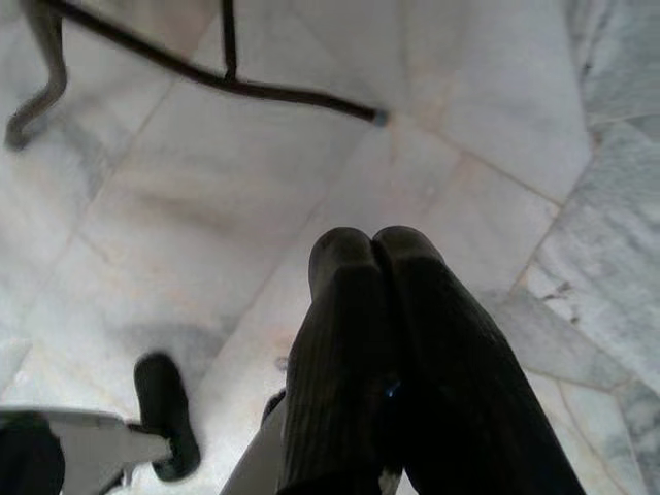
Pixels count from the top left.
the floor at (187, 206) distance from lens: 0.662 meters
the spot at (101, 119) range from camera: 0.686 meters
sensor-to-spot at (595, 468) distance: 0.614 meters
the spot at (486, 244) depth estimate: 0.641 meters
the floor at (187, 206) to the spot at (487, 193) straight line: 0.474 meters
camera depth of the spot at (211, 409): 0.638 meters
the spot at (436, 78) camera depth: 0.659 meters
